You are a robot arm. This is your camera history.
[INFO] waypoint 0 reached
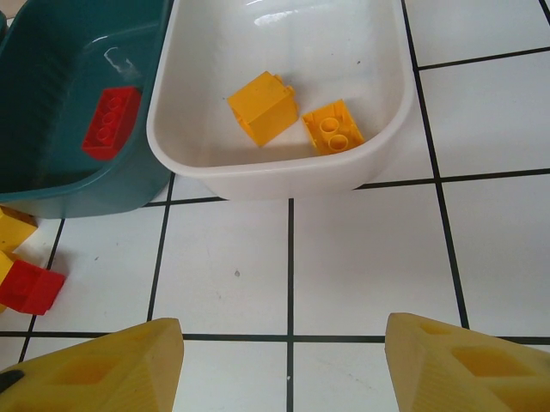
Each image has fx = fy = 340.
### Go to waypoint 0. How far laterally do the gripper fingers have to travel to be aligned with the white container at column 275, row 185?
2 millimetres left.

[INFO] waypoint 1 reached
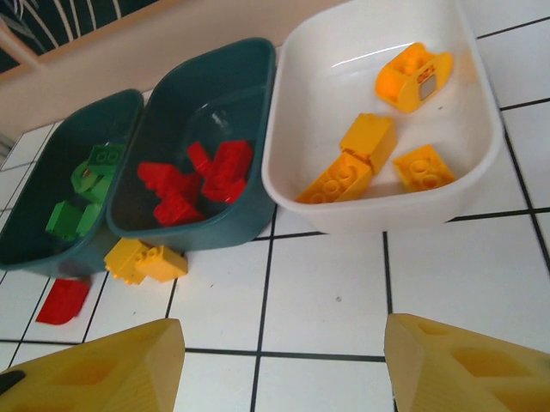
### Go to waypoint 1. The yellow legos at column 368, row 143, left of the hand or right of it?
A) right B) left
A

